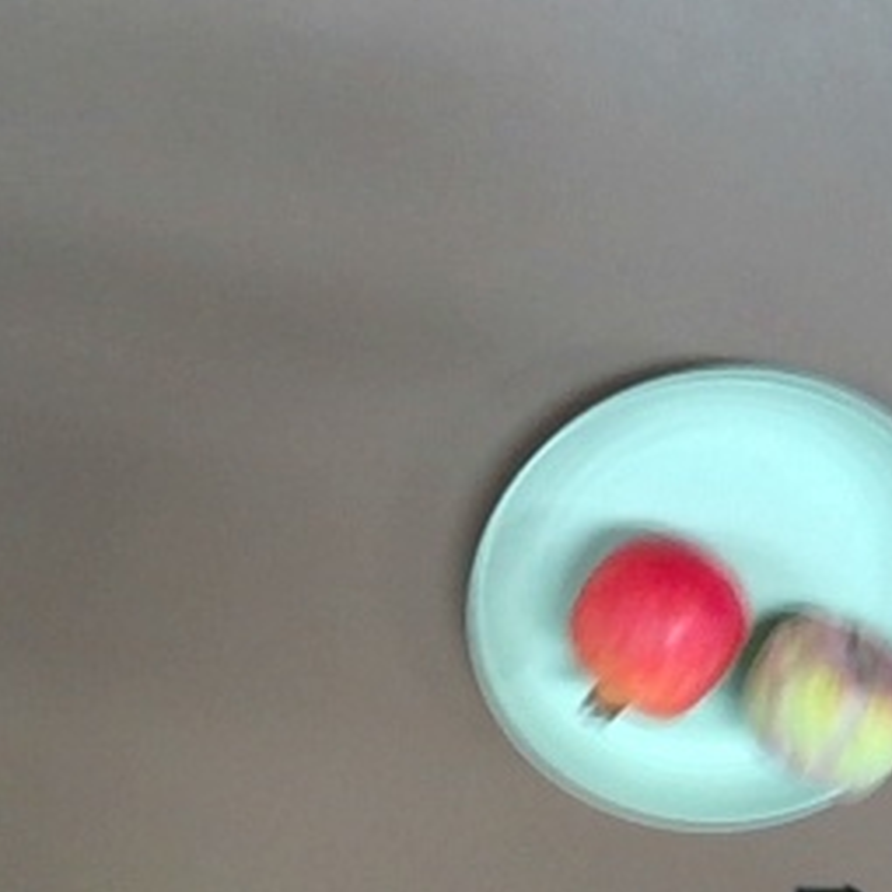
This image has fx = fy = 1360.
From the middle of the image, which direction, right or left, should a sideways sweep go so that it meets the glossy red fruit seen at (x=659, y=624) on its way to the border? Right
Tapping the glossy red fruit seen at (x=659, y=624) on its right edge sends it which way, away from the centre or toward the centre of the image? Toward the centre
